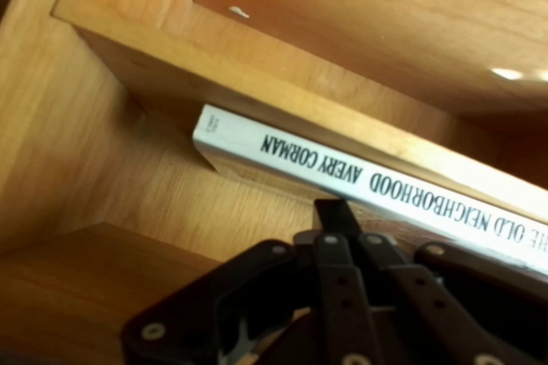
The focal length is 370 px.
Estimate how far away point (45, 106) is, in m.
0.115
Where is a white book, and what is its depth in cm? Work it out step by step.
Location: (482, 227)
Edges: (385, 216), (401, 172)
Apparent size = sqrt((401 - 385)**2 + (216 - 172)**2) = 47 px
Actual size ~ 1.8 cm
Depth = focal length * actual size / apparent size = 370 * 1.8 / 47 = 14.2 cm
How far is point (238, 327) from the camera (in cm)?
10.5
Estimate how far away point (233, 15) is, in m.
0.252
